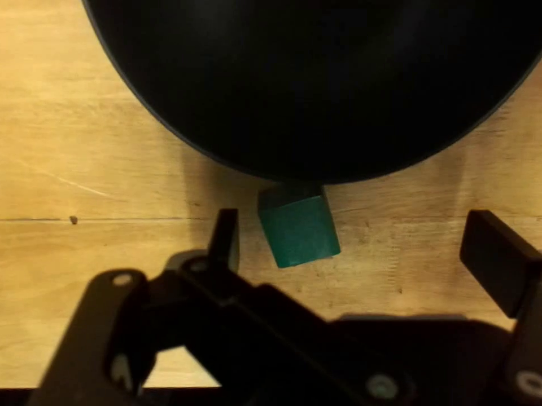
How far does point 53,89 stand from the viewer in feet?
0.763

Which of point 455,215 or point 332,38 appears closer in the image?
point 332,38

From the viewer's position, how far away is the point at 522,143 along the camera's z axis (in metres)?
0.235

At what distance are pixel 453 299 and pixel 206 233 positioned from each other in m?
0.173

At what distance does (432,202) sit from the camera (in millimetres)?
252

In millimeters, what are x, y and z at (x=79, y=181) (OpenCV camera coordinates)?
(-117, -13, 255)

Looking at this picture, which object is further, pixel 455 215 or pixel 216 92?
pixel 455 215

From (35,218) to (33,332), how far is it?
3.88 inches

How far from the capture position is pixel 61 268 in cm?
28.3

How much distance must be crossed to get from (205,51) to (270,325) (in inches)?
6.44

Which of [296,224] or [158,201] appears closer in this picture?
[296,224]

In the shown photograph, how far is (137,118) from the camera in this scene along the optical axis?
0.238 m

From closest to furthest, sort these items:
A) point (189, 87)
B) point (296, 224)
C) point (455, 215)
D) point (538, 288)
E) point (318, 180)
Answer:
point (538, 288)
point (318, 180)
point (189, 87)
point (296, 224)
point (455, 215)

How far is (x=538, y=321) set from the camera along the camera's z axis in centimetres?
8.4

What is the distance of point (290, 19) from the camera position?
0.692 feet

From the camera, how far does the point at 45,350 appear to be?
0.315 m

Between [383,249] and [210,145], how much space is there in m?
0.148

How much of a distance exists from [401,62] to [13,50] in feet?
0.672

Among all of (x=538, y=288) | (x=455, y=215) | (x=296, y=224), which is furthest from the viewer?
(x=455, y=215)

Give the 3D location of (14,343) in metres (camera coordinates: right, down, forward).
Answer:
(-0.191, 0.105, 0.313)

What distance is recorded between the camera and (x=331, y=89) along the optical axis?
0.218 metres

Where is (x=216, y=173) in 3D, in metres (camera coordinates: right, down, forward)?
(-0.033, -0.018, 0.250)
